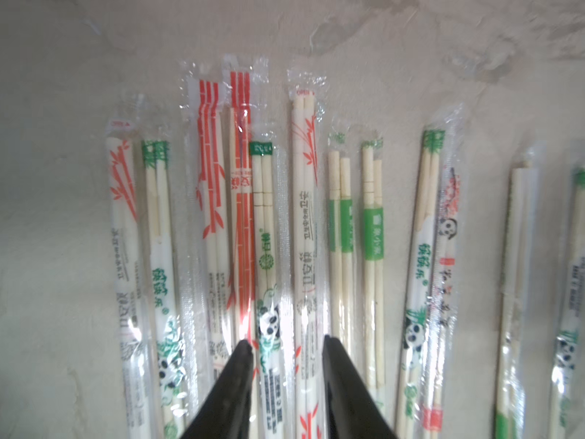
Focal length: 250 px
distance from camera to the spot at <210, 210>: 4.8 inches
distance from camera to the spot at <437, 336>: 5.8 inches
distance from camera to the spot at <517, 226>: 5.6 inches
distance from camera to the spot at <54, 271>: 4.7 inches
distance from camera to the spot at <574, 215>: 5.8 inches
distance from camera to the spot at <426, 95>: 5.1 inches
